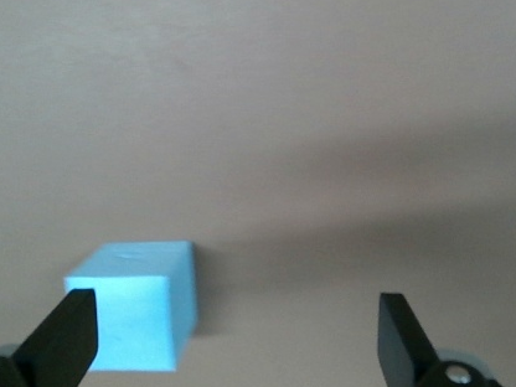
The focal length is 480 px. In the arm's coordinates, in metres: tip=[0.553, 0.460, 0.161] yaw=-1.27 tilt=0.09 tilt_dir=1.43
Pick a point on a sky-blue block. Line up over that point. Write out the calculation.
Sky-blue block: pixel (142, 283)
Spot straight below the gripper: (274, 195)
Offset right in the picture ≈ -0.072 m
Offset up in the picture ≈ -0.037 m
Picture right, in the arm's axes = (cos(yaw), sin(yaw)) = (cos(-1.27), sin(-1.27)) = (0.296, -0.955)
Picture up, in the arm's axes = (-sin(yaw), cos(yaw)) = (0.955, 0.296)
Move = offset right · picture right + offset up · picture up = -0.072 · (0.296, -0.955) + (-0.037) · (0.955, 0.296) = (-0.057, 0.058) m
Target = tip + move = (0.553, 0.460) + (-0.057, 0.058) = (0.496, 0.518) m
Length of the move = √((-0.057)² + 0.058²) = 0.081 m
Already lined up (within 0.02 m)? 0.081 ≥ 0.02, so no
